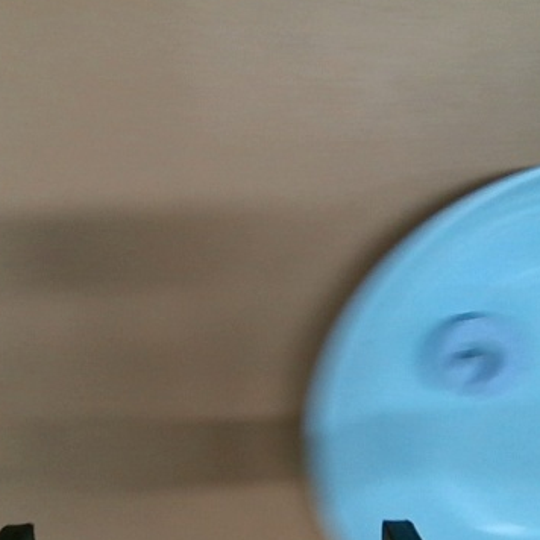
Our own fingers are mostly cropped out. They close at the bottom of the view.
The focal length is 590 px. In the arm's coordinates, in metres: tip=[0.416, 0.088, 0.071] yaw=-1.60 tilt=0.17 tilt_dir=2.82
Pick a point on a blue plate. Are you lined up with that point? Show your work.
Blue plate: pixel (519, 396)
Going straight down, the gripper lands at: (227, 417)
Offset right in the picture ≈ 0.113 m
Offset up in the picture ≈ 0.010 m
Picture right, in the arm's axes = (cos(yaw), sin(yaw)) = (cos(-1.60), sin(-1.60)) = (-0.029, -1.000)
Picture up, in the arm's axes = (-sin(yaw), cos(yaw)) = (1.000, -0.029)
Move = offset right × picture right + offset up × picture up = 0.113 × (-0.029, -1.000) + 0.010 × (1.000, -0.029) = (0.007, -0.113) m
Goal = tip + move = (0.416, 0.088) + (0.007, -0.113) = (0.423, -0.025) m
Length of the move = √(0.007² + (-0.113)²) = 0.113 m
Lined up (within 0.02 m)? 0.113 ≥ 0.02, so no
